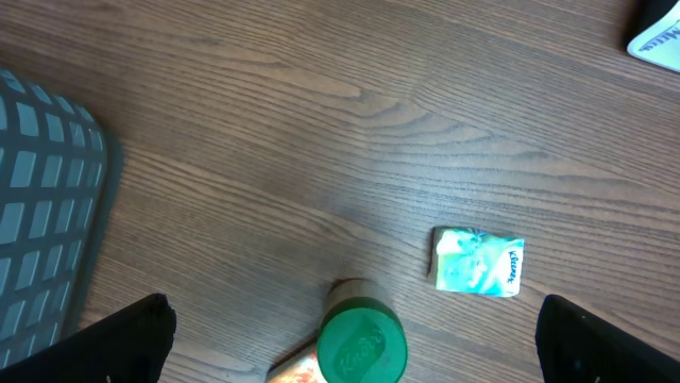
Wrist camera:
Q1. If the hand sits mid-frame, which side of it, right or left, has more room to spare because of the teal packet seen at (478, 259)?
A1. Left.

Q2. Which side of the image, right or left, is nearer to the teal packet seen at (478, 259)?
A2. Right.

